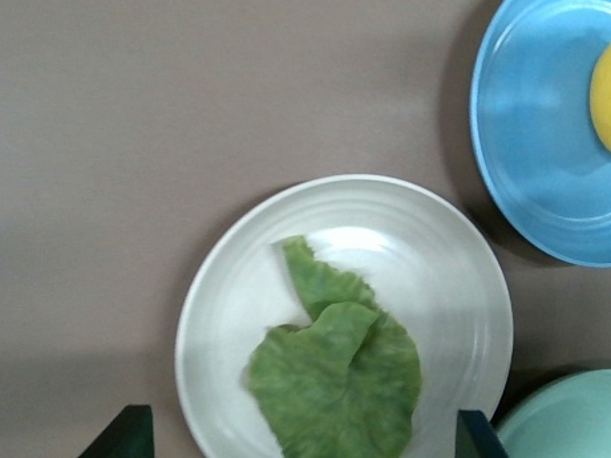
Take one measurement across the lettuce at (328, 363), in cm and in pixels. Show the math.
True span: about 10.5 cm
Endpoints: (260, 343), (420, 391)
Span in pixels = sqrt((420 - 260)^2 + (391 - 343)^2) = 167 px
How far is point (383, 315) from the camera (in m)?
0.306
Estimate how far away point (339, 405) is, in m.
0.302
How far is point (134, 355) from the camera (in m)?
0.285
